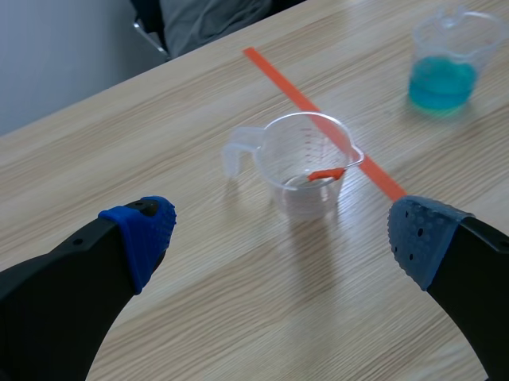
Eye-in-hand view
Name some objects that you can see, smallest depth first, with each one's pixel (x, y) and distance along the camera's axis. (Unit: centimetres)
1. clear plastic measuring cup: [292, 147]; 34.5 cm
2. red tape strip: [381, 178]; 36.2 cm
3. blue liquid: [437, 82]; 37.1 cm
4. clear plastic measuring cup: [452, 47]; 40.3 cm

